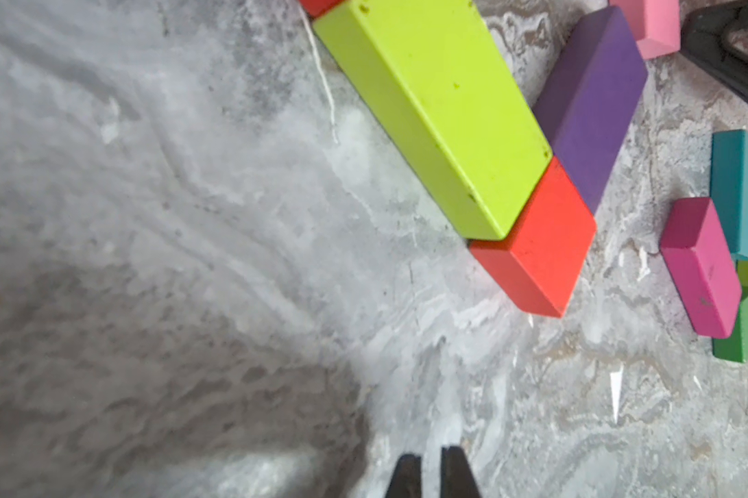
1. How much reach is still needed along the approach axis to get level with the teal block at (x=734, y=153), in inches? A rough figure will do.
The teal block at (x=734, y=153): 6 in.
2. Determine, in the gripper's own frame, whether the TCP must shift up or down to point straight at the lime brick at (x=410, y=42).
To aim directly at the lime brick at (x=410, y=42), the end effector must shift, in its own frame, up.
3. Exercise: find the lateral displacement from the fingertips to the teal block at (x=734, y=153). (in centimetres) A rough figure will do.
15 cm to the right to line up with the teal block at (x=734, y=153).
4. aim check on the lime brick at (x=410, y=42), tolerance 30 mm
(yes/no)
no
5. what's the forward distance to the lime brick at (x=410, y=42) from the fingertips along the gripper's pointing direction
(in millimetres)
32 mm in the pointing direction.
